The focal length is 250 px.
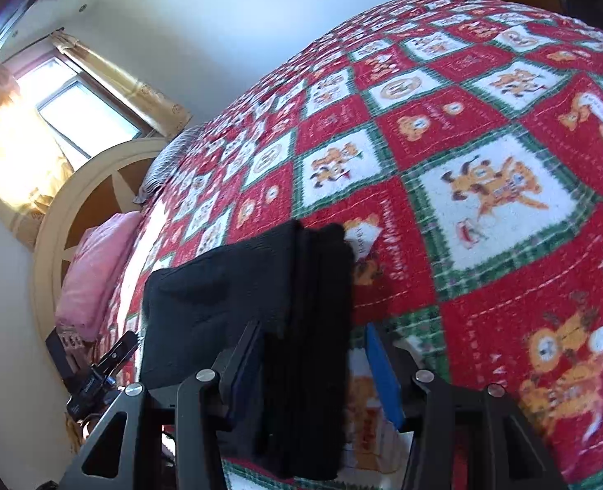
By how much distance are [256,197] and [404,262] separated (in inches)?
7.61

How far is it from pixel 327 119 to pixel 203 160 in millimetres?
471

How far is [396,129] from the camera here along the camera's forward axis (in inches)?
7.35

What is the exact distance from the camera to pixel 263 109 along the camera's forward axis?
0.52 m

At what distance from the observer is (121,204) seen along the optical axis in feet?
4.11

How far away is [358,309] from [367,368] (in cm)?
3.2

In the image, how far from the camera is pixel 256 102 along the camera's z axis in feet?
2.15

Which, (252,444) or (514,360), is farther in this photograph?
(252,444)

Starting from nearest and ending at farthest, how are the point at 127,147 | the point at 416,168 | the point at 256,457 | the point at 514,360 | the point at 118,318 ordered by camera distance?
the point at 514,360
the point at 256,457
the point at 416,168
the point at 118,318
the point at 127,147

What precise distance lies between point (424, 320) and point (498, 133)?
128 mm

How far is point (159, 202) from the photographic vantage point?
84.5cm

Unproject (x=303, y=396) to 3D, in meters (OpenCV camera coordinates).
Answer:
(0.000, 0.071, 0.105)

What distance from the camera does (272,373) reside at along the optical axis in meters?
0.11

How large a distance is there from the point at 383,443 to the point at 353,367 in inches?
1.62

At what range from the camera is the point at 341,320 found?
12.4 cm

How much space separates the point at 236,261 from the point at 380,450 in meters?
0.14

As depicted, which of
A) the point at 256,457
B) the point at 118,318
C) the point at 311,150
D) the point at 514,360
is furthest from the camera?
the point at 118,318

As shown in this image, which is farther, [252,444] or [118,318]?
[118,318]

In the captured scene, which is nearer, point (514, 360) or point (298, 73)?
point (514, 360)

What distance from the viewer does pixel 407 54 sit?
0.877ft

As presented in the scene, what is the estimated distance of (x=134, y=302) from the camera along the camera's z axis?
42.6cm

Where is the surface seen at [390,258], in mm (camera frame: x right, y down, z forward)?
(47, 7, 129)

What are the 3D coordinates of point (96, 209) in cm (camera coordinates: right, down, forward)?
(-116.8, -21.9, 109.7)
